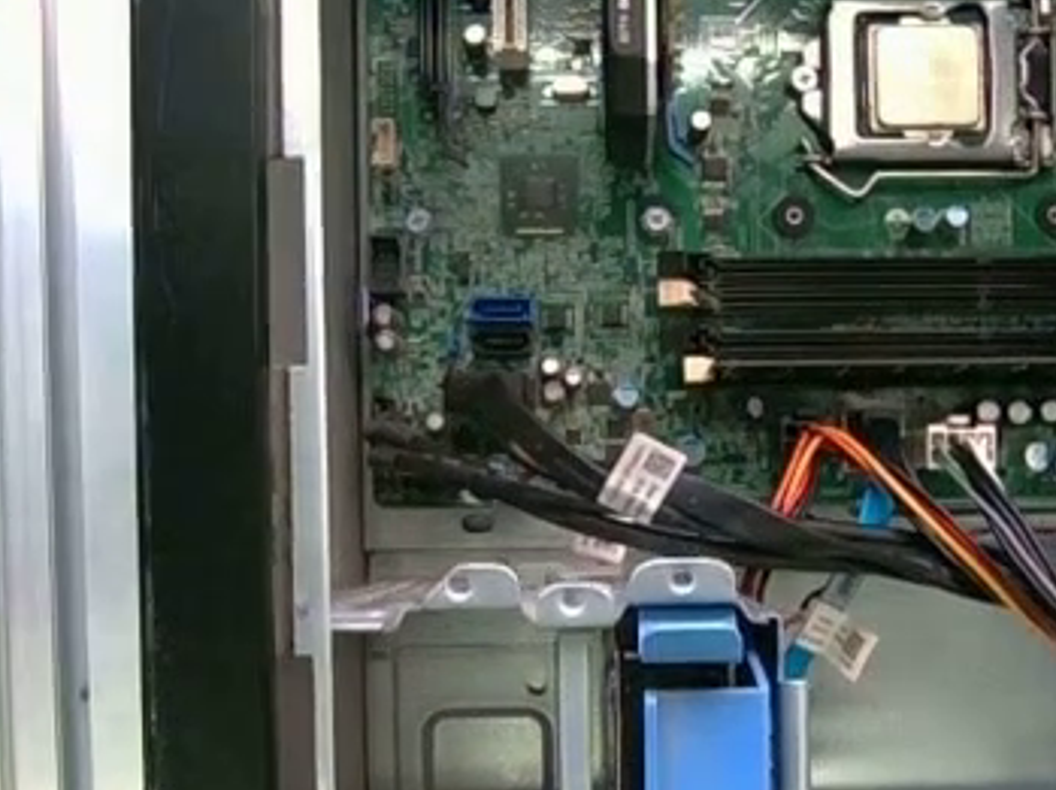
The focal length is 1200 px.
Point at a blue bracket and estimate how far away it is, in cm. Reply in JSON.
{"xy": [709, 737], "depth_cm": 19.7}
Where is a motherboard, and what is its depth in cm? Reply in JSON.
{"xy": [803, 107], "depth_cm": 33.4}
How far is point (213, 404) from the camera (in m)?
0.176
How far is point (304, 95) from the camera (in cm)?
18.2
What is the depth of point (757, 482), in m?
0.335
